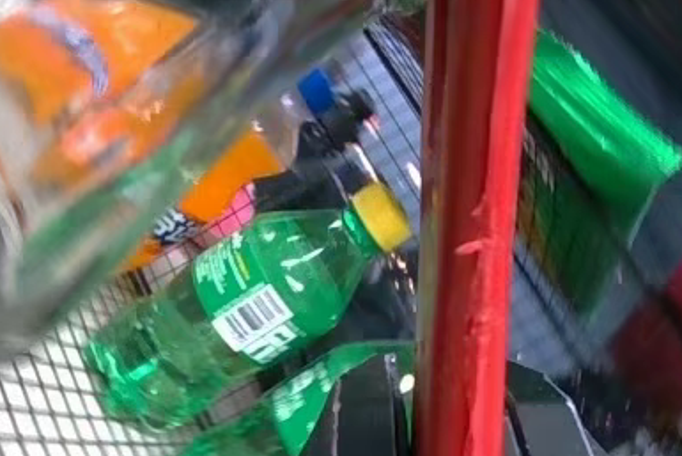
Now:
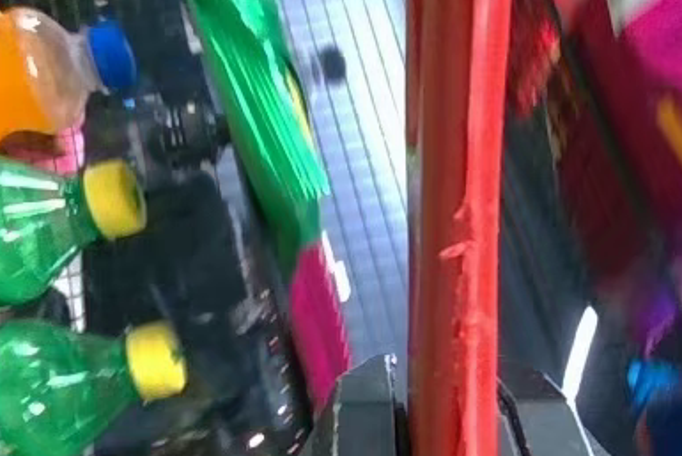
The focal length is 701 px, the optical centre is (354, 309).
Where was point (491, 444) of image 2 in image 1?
on the gripper
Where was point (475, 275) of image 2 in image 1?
moved
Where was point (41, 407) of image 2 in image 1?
hidden
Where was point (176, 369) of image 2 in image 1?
hidden
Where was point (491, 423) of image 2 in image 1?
on the gripper
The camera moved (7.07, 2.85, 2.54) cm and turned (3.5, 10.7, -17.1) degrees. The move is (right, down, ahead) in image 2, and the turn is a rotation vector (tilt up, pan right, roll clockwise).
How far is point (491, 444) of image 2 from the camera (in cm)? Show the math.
Same point in image 1: it moves with the camera, so can't triangulate
Depth ≈ 6.2 cm
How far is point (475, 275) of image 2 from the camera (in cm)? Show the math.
Same point in image 1: it moved, so can't triangulate
Depth ≈ 5.8 cm
